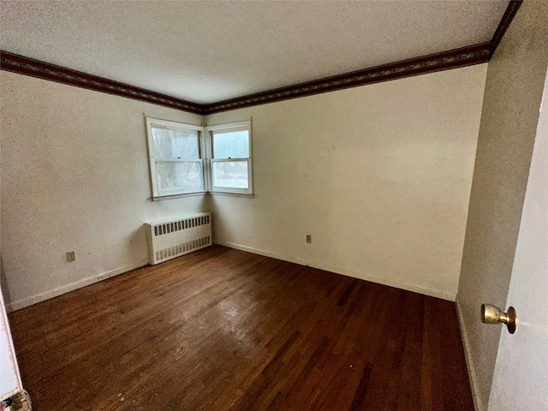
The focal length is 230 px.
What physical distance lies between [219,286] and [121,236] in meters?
1.49

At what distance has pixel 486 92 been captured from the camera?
1.92m

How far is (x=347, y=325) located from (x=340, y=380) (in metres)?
0.56

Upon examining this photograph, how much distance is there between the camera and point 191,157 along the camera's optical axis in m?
3.89

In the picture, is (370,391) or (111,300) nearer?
(370,391)

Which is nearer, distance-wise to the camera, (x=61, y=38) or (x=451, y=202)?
(x=61, y=38)

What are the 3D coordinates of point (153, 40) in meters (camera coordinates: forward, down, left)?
(1.89, -1.35, 0.99)

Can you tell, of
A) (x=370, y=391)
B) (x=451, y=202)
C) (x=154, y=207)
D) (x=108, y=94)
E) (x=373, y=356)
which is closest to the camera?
(x=370, y=391)

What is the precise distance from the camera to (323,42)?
1.94 metres

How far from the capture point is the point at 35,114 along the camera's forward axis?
224cm

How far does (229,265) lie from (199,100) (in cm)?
259

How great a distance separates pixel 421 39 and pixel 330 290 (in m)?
2.50

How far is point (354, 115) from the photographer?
2648mm

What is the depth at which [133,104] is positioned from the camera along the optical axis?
118 inches

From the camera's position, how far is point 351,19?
164cm

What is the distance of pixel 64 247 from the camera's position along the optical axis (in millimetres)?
2533

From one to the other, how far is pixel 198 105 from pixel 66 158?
2039 millimetres

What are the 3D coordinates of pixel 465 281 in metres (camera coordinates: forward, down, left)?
(2.01, 0.66, -1.67)

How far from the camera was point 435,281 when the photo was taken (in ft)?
7.93

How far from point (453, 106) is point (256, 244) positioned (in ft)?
9.65

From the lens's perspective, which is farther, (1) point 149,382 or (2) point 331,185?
(2) point 331,185

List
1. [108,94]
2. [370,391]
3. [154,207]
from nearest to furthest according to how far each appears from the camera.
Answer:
[370,391]
[108,94]
[154,207]

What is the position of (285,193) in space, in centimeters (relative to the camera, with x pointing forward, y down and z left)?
(329, -16, -16)
